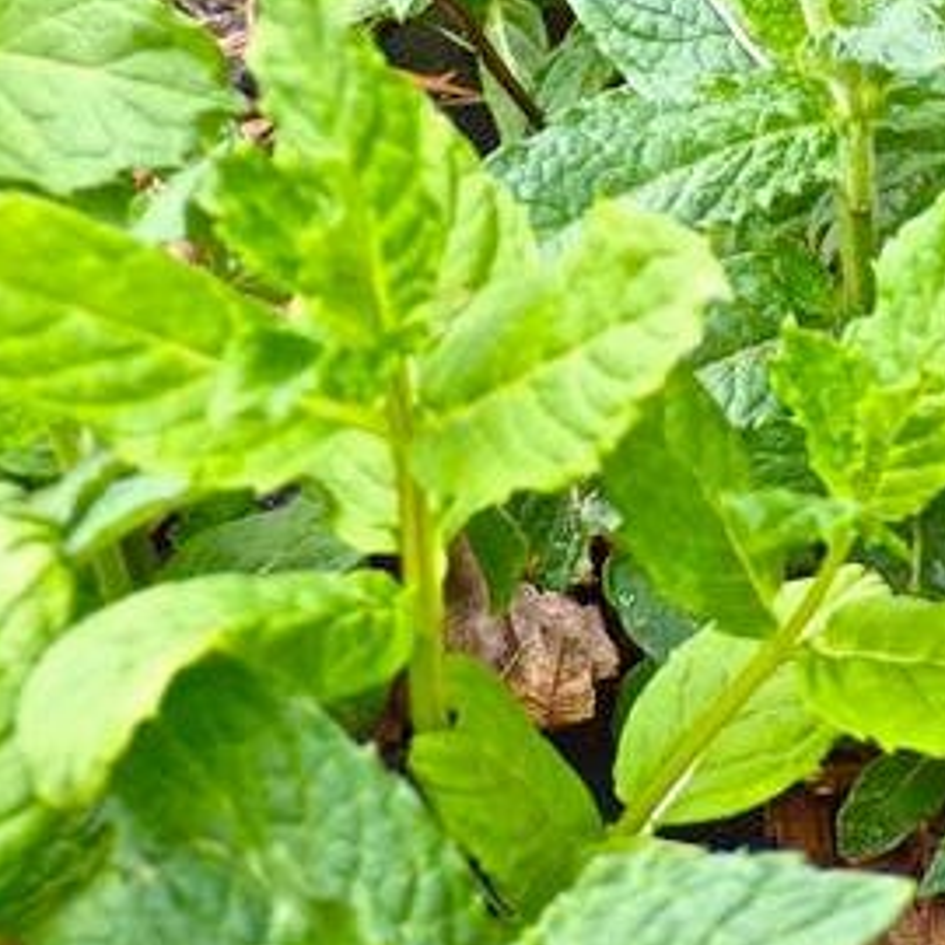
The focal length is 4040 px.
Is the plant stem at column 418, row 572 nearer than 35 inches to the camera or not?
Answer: Yes
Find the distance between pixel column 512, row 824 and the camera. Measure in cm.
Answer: Estimated at 51.1 centimetres.
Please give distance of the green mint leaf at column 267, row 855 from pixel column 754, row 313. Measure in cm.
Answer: I get 14.7 centimetres.
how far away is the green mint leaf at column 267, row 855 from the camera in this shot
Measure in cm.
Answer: It's about 46.9 centimetres away.
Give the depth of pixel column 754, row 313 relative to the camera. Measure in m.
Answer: About 0.588 metres.
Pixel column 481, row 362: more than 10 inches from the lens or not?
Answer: Yes
